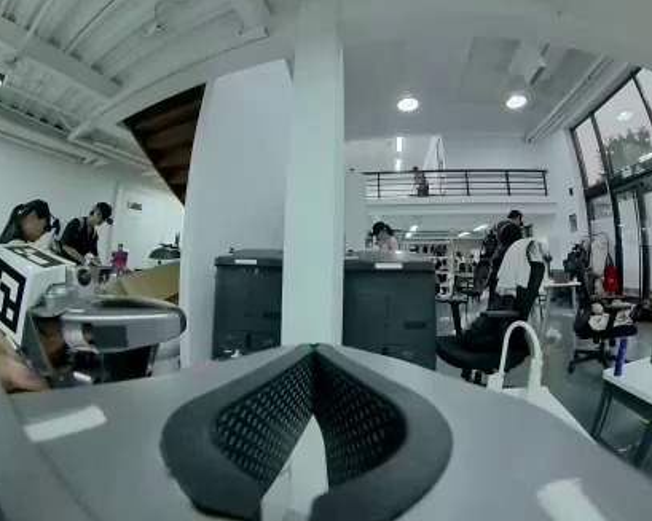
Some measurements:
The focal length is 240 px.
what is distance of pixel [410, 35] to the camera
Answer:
I'd say 1.02 m.
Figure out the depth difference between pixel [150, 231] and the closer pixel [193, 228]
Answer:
2.18 m farther.
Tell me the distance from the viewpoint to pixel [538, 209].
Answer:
It's 5.10 m away.
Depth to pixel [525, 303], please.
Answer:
Close to 1.29 m.
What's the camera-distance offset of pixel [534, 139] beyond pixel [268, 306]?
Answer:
Approximately 3.68 m.
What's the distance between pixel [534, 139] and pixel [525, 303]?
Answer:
The distance is about 6.89 m.
